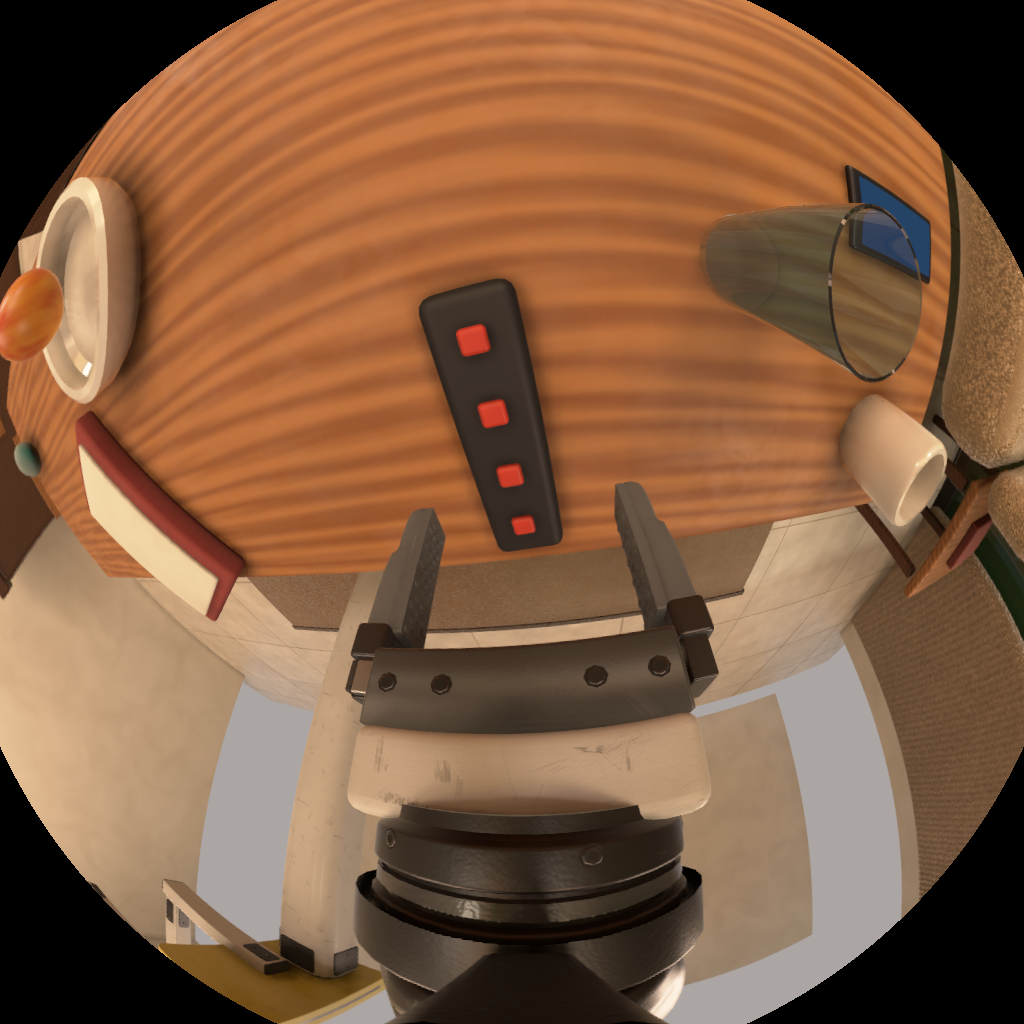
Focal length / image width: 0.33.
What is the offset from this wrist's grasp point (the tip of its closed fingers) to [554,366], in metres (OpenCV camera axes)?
(0.020, -0.087, 0.060)

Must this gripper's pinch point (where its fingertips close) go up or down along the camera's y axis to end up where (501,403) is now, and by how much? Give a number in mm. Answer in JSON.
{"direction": "up", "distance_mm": 61}

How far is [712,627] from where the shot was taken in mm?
70

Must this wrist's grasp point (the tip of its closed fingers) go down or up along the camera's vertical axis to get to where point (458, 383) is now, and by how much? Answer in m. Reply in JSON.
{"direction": "up", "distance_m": 0.073}

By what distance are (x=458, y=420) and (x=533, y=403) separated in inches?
1.82

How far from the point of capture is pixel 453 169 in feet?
0.366

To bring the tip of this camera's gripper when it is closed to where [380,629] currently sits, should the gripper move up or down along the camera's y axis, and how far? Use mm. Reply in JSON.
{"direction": "down", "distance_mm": 33}

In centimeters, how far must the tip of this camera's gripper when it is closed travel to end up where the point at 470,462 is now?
10.0

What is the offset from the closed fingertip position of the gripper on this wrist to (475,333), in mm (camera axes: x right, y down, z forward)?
(-24, -92, 27)

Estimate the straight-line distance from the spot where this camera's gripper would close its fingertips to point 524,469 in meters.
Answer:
0.094

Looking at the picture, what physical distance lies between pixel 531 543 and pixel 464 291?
186 mm

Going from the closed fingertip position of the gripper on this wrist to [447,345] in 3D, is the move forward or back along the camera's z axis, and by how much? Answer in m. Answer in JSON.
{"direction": "forward", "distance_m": 0.037}

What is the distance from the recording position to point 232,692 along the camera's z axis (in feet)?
6.715

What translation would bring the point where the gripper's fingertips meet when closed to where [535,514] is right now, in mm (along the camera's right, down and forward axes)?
(12, 2, 116)

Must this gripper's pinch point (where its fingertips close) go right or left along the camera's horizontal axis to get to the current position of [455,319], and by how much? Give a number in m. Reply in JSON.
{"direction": "left", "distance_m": 0.035}

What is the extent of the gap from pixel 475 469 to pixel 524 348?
85 millimetres

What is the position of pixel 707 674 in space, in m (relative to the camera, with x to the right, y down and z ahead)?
(0.045, 0.037, 0.063)

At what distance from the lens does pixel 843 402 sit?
0.592ft

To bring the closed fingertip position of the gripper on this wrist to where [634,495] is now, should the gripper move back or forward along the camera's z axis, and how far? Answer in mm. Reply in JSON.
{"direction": "back", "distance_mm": 18}

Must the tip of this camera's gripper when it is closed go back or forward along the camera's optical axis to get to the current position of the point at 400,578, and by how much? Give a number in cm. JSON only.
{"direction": "back", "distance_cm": 2.9}
